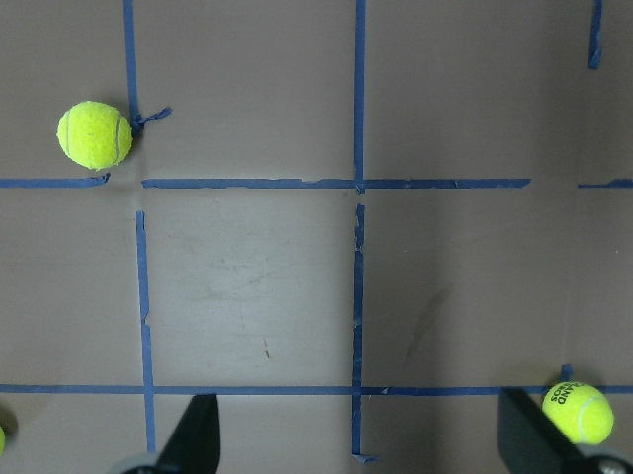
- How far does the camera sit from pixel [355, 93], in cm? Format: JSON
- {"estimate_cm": 48.2}
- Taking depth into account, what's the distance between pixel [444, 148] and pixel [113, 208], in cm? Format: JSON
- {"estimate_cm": 36.6}
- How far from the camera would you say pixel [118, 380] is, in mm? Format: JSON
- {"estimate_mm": 531}
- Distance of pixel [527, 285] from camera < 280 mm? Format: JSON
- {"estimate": false}
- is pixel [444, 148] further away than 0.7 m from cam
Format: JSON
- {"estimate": false}
